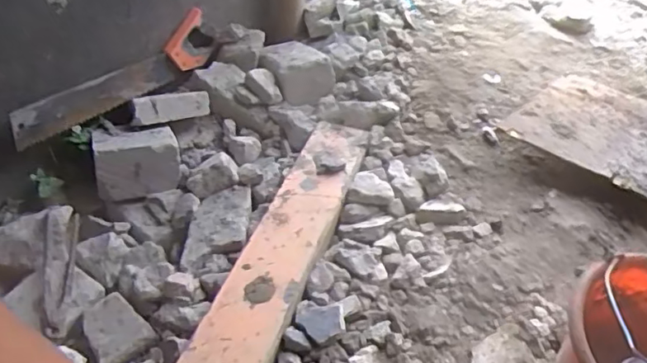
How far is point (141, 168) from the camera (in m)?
0.969
